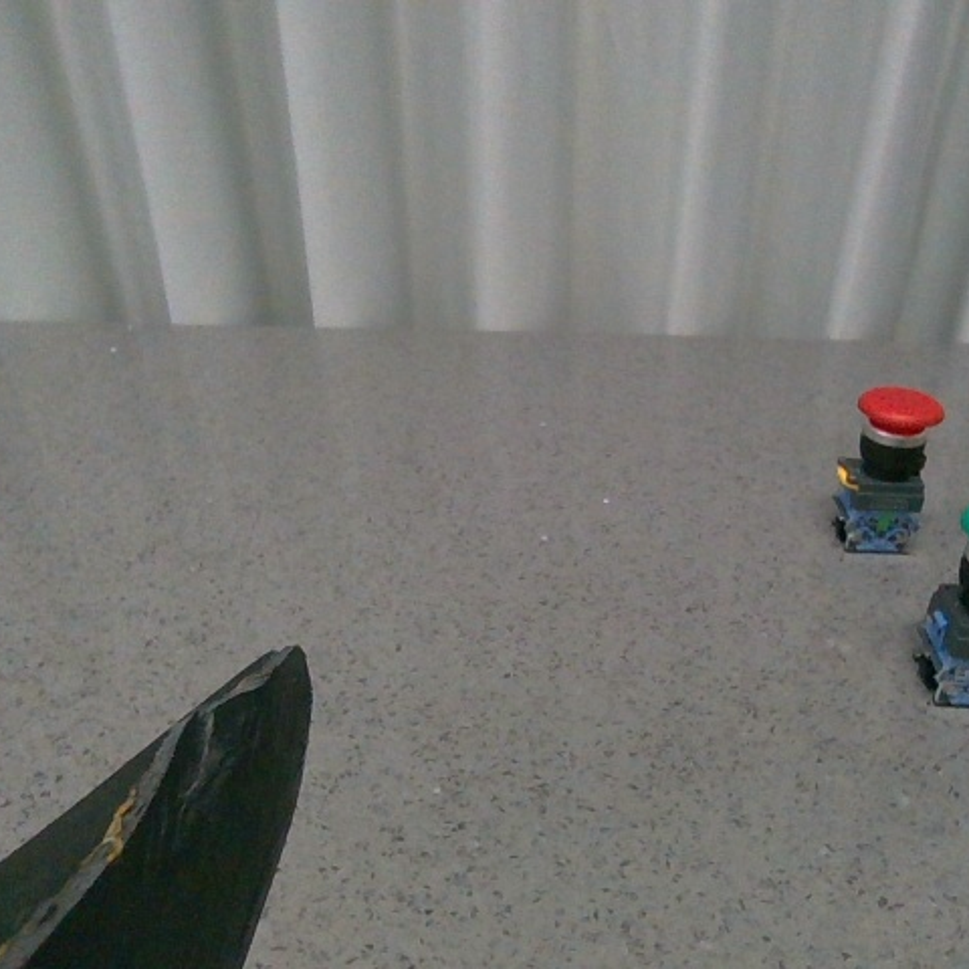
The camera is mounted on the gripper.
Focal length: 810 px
What's the fingertip-to-target distance if the target is the red-capped pushbutton at (903, 412) in cm? Answer: 30.8 centimeters.
